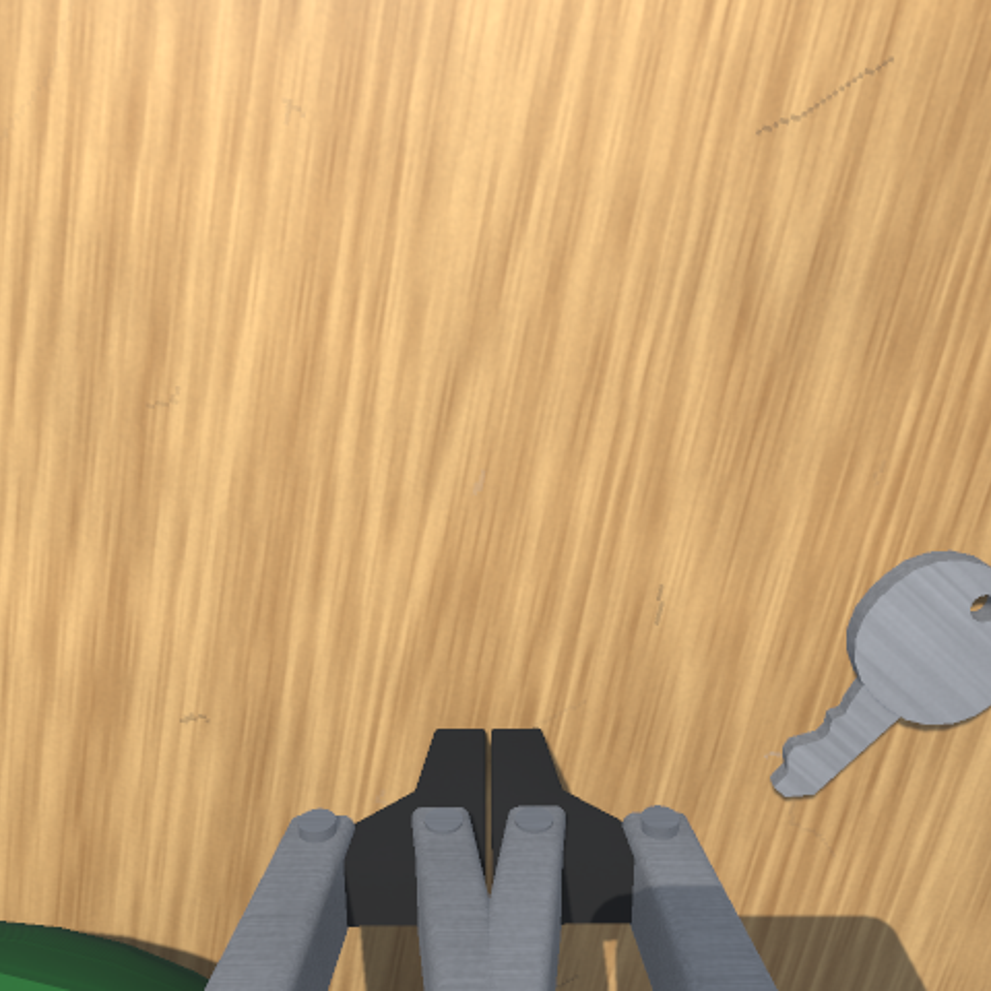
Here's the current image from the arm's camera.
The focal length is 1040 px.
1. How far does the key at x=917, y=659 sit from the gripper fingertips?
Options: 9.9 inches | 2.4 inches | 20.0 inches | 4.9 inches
2.4 inches
